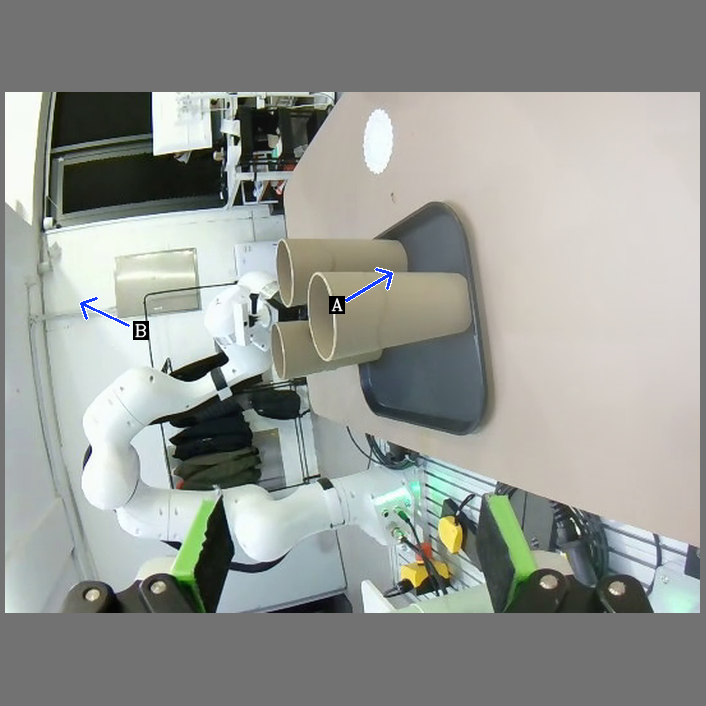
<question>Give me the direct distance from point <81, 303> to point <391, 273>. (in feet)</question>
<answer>It's about 13.4 ft.</answer>
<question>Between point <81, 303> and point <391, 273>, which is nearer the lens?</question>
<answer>I'd say point <391, 273>.</answer>
